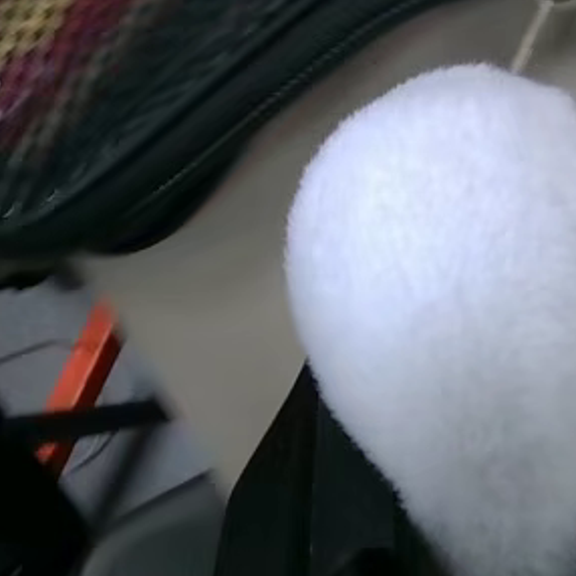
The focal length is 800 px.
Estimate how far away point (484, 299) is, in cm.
5.8
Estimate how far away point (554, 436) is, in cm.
6.0
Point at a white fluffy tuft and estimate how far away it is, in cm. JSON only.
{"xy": [482, 262], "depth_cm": 5.8}
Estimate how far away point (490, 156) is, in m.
0.062
